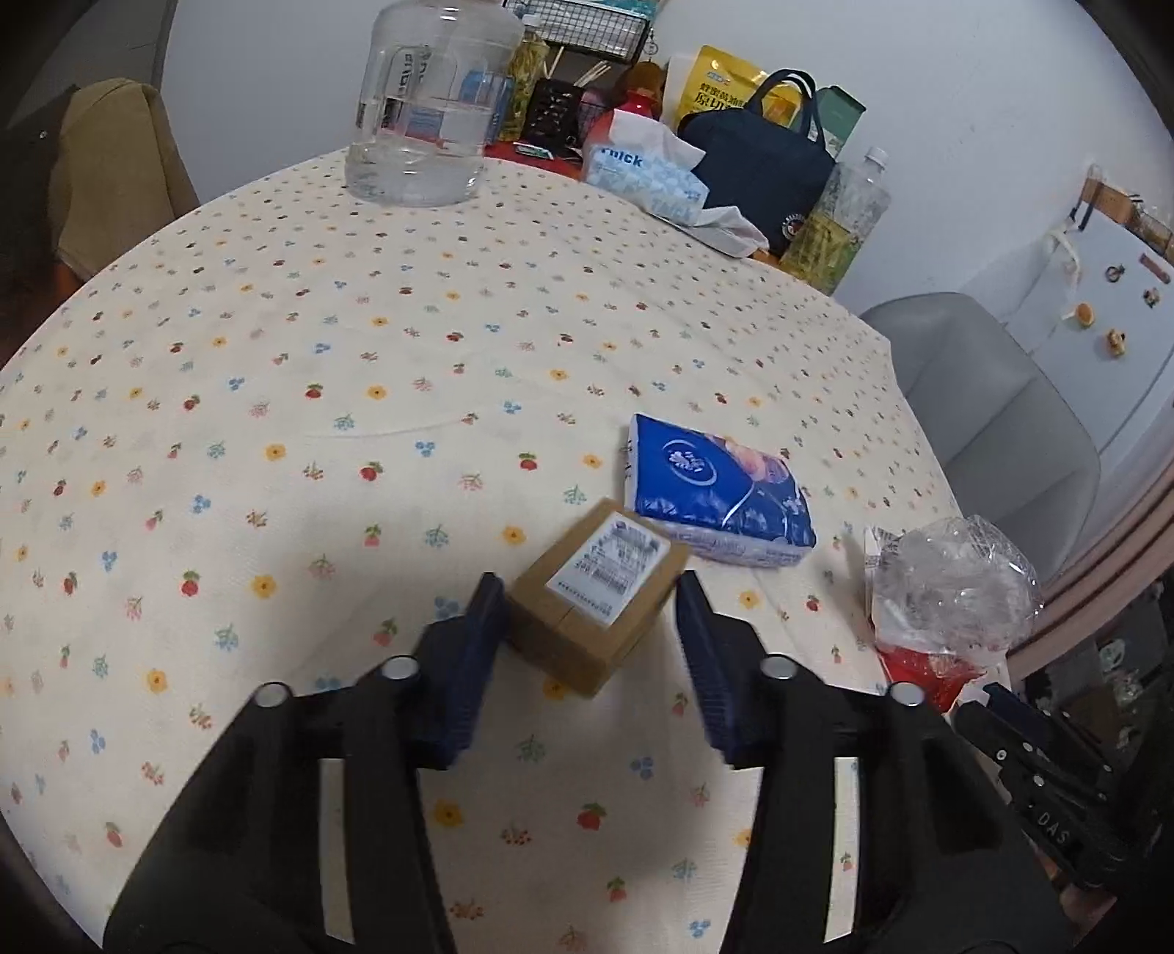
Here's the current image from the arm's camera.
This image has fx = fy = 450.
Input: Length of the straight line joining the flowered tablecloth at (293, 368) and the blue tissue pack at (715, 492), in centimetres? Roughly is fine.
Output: Looks like 17 centimetres.
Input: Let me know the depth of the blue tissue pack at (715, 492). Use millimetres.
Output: Approximately 157 millimetres.
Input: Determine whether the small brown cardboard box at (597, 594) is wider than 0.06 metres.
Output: no
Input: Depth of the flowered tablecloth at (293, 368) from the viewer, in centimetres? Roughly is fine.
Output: 16 centimetres.
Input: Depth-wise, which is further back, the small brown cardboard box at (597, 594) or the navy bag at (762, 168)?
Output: It's the navy bag.
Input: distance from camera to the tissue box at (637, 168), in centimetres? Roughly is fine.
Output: 42 centimetres, roughly.
